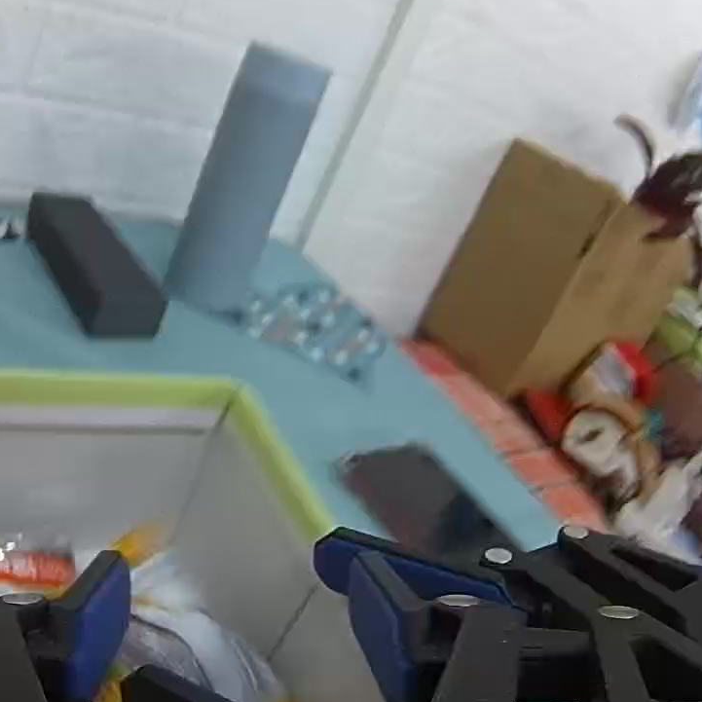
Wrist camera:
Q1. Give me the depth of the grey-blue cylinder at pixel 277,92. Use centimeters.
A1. 43.4 cm

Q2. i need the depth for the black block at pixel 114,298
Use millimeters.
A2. 422 mm

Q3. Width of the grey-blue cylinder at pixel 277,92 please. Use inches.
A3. 2.3 in

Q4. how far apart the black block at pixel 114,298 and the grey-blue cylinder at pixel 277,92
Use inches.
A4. 6.6 in

